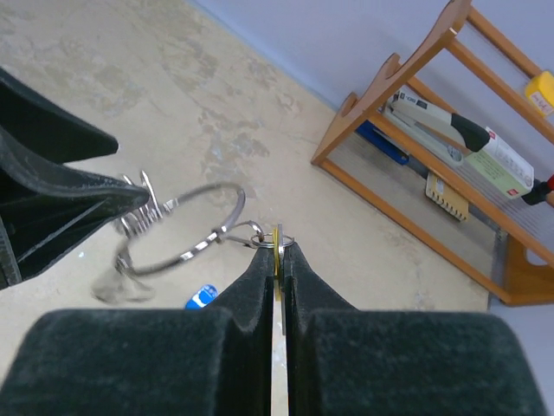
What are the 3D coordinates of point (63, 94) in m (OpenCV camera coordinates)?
(-0.305, -0.165, 0.468)

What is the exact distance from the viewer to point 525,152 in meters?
0.604

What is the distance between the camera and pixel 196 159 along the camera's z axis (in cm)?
51.4

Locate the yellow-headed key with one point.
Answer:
(275, 238)

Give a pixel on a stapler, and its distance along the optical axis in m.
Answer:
(459,130), 0.469 m

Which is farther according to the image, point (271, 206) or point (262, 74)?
point (262, 74)

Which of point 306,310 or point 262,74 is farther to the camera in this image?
point 262,74

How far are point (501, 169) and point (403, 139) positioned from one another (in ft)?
0.557

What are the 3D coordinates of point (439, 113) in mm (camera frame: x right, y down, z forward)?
(216, -136, 465)

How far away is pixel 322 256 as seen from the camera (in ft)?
1.762

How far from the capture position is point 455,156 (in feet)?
1.667

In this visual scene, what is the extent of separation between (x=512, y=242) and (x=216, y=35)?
0.744m

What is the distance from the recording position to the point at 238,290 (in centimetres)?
9.1

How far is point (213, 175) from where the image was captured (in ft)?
1.689

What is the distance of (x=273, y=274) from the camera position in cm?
10.5

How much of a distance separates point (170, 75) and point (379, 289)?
0.489 meters

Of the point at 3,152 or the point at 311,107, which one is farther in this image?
the point at 311,107

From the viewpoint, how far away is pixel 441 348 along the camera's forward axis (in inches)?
1.26

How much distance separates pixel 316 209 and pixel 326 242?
2.27 inches
